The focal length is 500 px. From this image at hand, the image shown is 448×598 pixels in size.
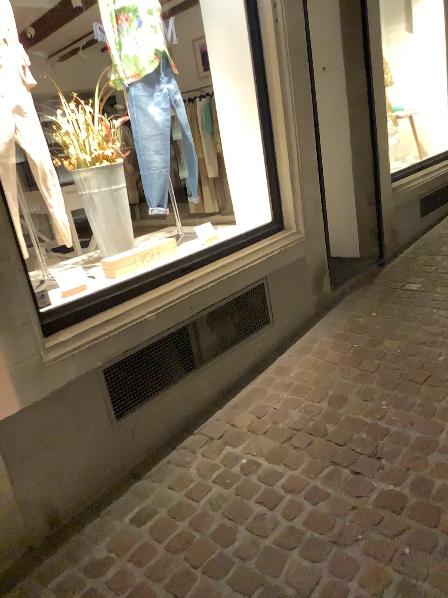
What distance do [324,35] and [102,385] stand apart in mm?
2890

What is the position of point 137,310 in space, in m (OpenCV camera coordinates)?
(-0.37, 0.08, 2.15)

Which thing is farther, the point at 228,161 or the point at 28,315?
the point at 228,161

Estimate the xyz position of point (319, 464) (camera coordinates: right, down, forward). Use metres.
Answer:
(0.38, 0.67, 1.92)

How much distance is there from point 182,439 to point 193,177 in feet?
5.25

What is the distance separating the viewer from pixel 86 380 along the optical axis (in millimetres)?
1941

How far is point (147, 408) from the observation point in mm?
2189

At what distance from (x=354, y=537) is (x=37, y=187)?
1994mm

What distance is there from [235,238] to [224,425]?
3.51ft

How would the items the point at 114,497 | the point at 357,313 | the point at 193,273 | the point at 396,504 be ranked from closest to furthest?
1. the point at 396,504
2. the point at 114,497
3. the point at 193,273
4. the point at 357,313

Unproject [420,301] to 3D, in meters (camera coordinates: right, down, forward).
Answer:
(1.19, 0.05, 2.99)

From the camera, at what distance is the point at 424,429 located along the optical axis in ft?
6.47

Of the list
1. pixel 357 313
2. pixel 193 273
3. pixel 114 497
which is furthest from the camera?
pixel 357 313

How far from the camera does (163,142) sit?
9.27 feet

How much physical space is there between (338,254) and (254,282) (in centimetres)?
155

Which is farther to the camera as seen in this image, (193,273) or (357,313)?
(357,313)

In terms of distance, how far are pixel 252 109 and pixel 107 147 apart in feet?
2.93

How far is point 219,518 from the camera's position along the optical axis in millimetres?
1767

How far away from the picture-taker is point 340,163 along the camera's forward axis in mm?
3777

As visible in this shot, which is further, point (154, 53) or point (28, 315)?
point (154, 53)

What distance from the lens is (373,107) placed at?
11.6 feet

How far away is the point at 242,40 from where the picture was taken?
282cm

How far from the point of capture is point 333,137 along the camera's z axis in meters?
3.72
